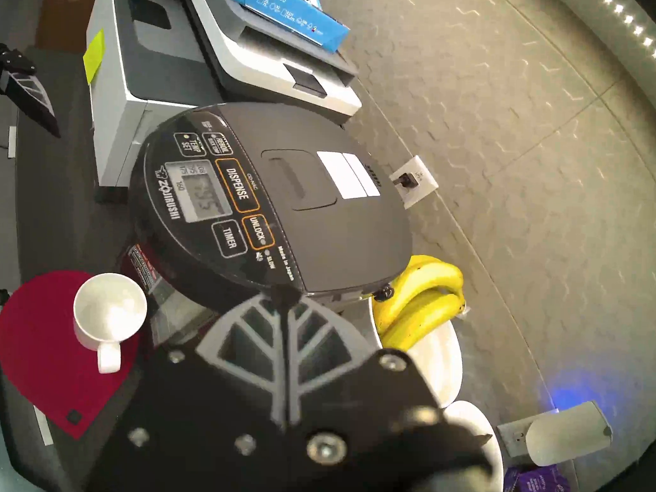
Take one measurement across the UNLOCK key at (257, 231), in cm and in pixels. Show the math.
True size ≈ 2.3 cm
Edges: (252, 215), (264, 248)
Size in pixels = √((264 − 252)² + (248 − 215)²) = 35 px
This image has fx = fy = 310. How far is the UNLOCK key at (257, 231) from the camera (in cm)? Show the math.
Distance = focal length × true size / size in pixels = 310 × 2.3 / 35 = 20.4 cm
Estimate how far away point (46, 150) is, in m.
0.471
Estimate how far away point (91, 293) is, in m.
0.330
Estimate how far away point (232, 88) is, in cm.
39.2
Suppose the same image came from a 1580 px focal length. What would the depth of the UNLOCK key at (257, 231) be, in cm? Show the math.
Distance = focal length × true size / size in pixels = 1580 × 2.3 / 35 = 103.8 cm
